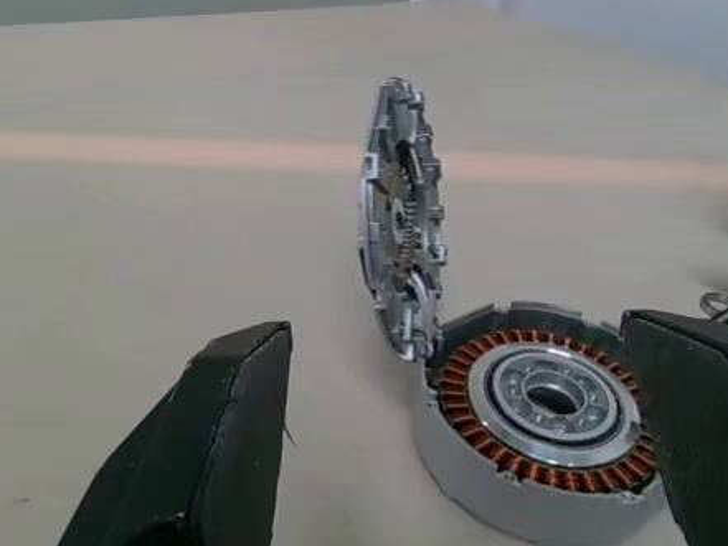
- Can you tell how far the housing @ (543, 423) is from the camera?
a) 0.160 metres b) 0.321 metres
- a)
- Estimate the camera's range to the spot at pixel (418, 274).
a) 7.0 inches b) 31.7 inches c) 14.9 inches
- a)
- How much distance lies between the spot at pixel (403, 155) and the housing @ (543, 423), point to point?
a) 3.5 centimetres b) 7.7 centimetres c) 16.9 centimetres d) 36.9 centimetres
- b)
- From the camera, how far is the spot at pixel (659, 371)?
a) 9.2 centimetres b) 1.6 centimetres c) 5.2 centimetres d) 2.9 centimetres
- a)
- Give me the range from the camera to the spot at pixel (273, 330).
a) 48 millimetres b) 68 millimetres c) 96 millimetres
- c)
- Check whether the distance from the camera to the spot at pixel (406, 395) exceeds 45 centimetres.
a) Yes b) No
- b)
